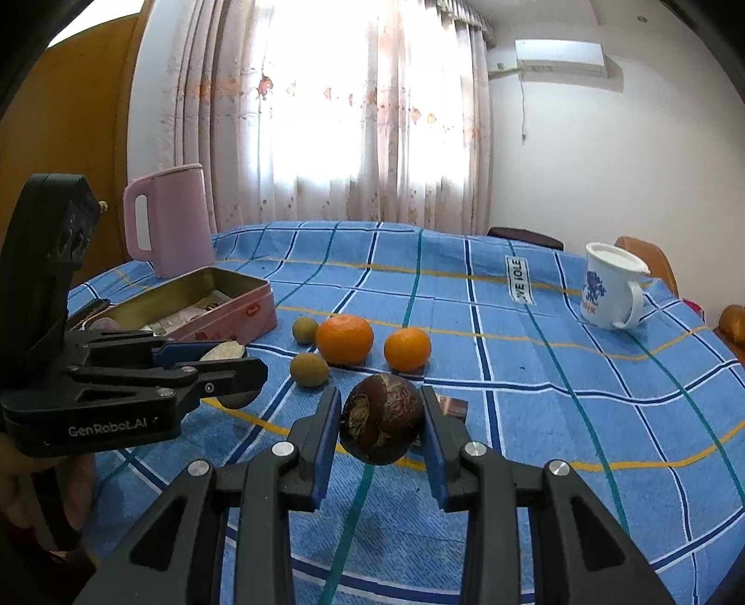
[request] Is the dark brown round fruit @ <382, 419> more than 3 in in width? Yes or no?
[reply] no
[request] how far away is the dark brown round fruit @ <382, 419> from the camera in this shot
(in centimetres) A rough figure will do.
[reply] 10 cm
